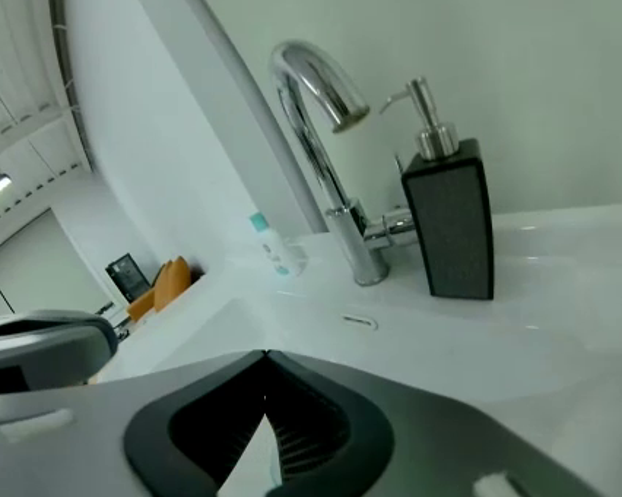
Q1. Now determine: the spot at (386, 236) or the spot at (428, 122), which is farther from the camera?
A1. The spot at (386, 236)

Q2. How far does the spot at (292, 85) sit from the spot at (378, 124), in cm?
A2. Approximately 28.1 cm

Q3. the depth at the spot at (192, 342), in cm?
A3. Approximately 39.5 cm

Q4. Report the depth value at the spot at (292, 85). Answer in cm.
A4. Approximately 16.3 cm

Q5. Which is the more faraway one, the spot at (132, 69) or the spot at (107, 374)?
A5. The spot at (132, 69)

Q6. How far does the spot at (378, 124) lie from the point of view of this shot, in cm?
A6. Approximately 38.6 cm

